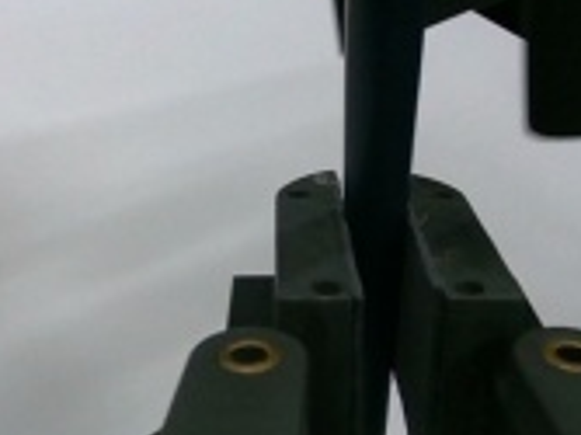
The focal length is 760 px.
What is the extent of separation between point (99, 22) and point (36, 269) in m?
0.195

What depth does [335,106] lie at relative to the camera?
15.85 inches

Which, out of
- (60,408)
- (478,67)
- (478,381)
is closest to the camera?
(478,381)

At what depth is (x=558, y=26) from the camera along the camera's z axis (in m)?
0.082

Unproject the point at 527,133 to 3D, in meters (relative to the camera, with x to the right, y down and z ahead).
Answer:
(0.139, -0.049, 0.439)

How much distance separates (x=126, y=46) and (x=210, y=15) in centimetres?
7.7

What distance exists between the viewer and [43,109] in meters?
0.327

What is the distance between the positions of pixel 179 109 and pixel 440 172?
0.432 ft

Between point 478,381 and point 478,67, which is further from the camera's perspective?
point 478,67

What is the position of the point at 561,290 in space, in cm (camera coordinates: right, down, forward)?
(11.8, 3.1, 32.7)

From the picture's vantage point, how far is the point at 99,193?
0.294 meters

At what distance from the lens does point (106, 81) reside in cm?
35.9

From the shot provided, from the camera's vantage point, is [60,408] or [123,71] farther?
[123,71]

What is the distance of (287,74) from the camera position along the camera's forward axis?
0.416 meters

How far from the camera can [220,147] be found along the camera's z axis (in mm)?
342

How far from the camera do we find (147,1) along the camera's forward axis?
442mm

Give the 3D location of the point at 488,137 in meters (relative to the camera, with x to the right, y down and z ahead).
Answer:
(0.112, -0.045, 0.422)

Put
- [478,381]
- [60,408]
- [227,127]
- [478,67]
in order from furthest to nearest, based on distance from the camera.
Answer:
1. [478,67]
2. [227,127]
3. [60,408]
4. [478,381]

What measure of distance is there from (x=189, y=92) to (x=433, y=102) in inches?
5.81

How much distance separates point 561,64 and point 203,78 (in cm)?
31.7

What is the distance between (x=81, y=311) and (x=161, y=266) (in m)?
0.036

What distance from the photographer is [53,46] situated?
372 millimetres

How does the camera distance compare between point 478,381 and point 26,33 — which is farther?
point 26,33
